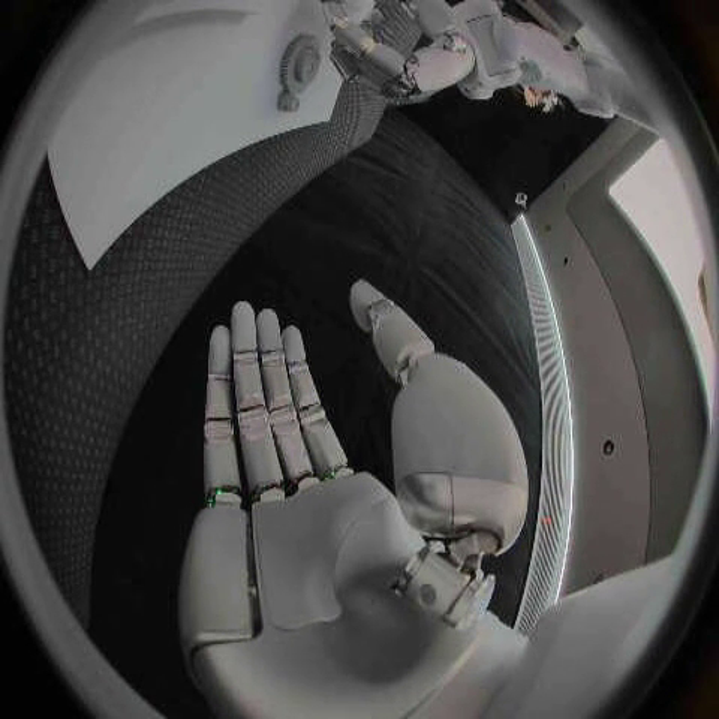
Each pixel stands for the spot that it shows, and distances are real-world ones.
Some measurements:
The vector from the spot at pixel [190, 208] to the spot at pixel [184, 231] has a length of 0.020 m.
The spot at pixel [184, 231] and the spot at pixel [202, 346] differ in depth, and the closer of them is the spot at pixel [184, 231].
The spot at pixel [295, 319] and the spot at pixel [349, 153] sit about 0.435 m from each other.
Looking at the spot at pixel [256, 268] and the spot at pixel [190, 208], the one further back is the spot at pixel [256, 268].
